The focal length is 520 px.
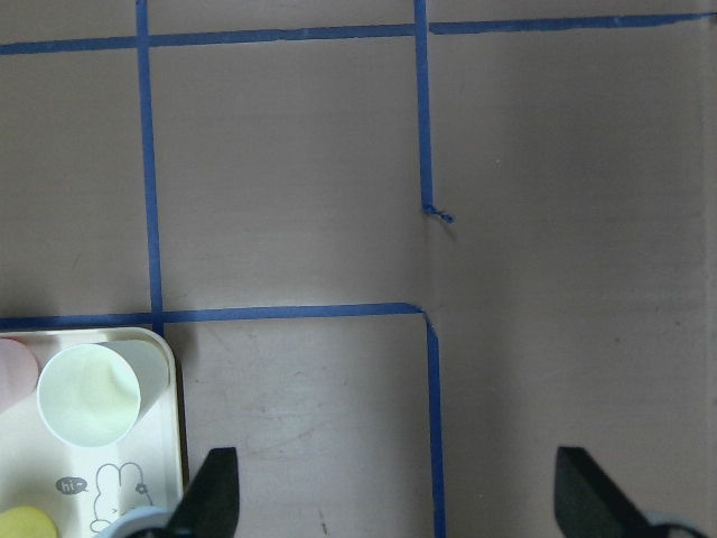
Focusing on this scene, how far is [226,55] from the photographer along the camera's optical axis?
44.4 cm

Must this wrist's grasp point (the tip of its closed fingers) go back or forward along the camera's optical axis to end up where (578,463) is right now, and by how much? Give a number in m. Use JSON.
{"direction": "back", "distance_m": 0.026}

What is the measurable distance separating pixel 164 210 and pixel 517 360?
33.2 cm

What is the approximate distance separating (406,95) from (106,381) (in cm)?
35.8

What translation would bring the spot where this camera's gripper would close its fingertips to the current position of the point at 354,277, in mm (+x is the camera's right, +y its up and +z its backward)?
(-18, 52, -289)

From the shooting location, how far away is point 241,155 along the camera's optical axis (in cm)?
44.7

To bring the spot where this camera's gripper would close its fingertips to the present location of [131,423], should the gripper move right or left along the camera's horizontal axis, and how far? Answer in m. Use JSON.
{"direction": "left", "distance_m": 0.181}

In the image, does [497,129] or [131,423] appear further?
[497,129]

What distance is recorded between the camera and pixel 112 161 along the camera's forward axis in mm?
448

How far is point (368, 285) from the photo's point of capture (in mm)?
449

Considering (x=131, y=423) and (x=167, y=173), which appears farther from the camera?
(x=167, y=173)

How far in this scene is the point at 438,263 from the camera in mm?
448

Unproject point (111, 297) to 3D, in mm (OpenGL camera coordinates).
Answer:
(-218, -23, -454)

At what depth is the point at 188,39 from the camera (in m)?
0.44

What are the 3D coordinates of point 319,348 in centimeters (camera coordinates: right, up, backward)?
(-3.6, -6.7, -45.2)

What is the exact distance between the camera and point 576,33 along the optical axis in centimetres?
43.9

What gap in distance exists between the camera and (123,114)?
447 mm

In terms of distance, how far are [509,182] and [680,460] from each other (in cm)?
28.4

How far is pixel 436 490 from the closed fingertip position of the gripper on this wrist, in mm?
328

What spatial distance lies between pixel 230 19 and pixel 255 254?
0.20 meters

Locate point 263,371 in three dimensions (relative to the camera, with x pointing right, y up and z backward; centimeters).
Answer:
(-8.5, -8.8, -45.4)

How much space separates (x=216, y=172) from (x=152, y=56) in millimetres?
112

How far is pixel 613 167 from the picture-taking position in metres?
0.44

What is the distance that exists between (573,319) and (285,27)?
1.153 ft

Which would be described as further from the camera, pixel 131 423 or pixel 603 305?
pixel 603 305
